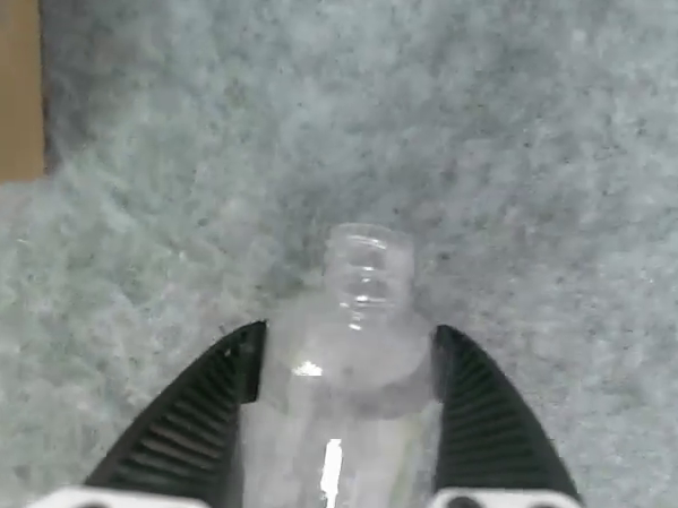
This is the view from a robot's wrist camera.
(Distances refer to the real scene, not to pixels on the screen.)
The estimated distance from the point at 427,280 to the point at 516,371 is 44 millimeters.
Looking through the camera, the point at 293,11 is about 138 millimeters away.
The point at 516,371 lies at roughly 164 millimeters from the camera.
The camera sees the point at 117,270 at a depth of 143 millimeters.
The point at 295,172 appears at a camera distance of 144 millimeters.
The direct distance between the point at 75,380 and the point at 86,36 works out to 93 millimeters.
